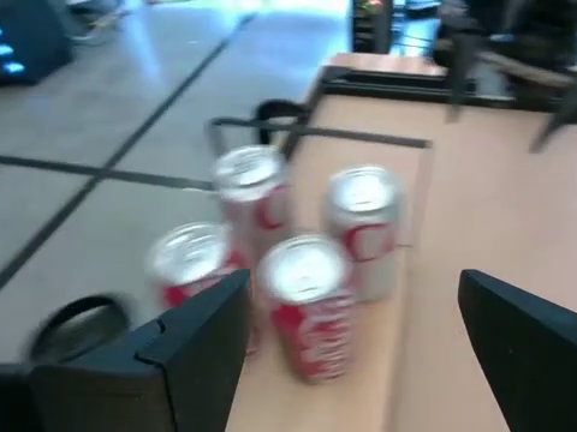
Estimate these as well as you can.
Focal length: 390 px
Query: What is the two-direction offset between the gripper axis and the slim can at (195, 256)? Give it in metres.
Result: left 0.10 m; down 0.06 m
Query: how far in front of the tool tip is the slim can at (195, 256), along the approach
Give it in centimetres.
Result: 15 cm
